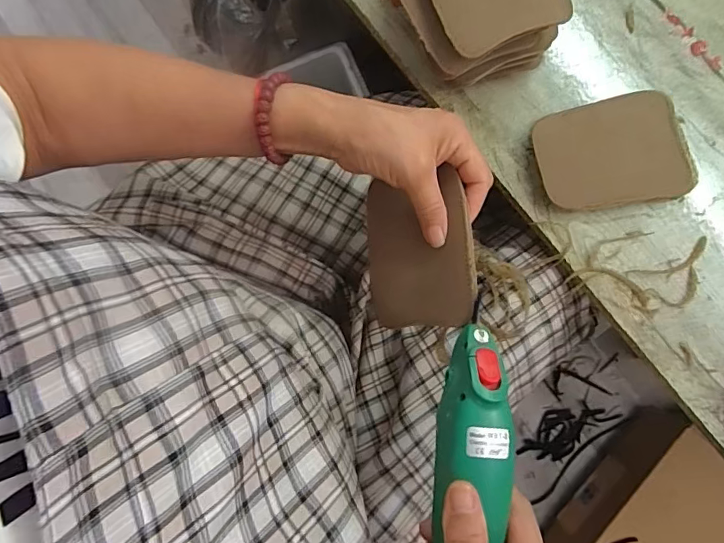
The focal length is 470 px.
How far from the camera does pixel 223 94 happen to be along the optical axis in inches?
11.69

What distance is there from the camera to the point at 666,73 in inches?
15.11

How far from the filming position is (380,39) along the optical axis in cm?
42.0

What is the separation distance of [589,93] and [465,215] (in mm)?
188

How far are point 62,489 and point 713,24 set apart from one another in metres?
0.55

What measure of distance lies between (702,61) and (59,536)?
20.68 inches

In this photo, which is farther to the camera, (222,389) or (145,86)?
(145,86)

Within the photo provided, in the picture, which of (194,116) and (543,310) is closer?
(194,116)

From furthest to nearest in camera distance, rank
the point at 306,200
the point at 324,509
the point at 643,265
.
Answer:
1. the point at 306,200
2. the point at 643,265
3. the point at 324,509

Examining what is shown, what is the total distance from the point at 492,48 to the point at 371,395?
28.9cm

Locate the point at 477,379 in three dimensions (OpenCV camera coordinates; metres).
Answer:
(0.067, 0.061, 0.270)

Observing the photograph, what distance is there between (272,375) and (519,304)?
8.58 inches

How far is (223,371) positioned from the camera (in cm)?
23.3

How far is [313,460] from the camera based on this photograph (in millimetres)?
261

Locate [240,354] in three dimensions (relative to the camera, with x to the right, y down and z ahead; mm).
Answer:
(-59, 40, 243)

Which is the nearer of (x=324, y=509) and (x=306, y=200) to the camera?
(x=324, y=509)

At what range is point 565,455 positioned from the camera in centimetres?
85.3

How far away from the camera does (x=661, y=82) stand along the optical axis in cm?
38.3

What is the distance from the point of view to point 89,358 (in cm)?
17.9

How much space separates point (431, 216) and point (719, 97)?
294 mm

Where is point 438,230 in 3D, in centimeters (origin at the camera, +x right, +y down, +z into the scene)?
(5.3, -2.8, 31.8)

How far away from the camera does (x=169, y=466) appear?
19.2 centimetres

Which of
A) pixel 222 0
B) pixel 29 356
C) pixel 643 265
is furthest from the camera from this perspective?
pixel 222 0
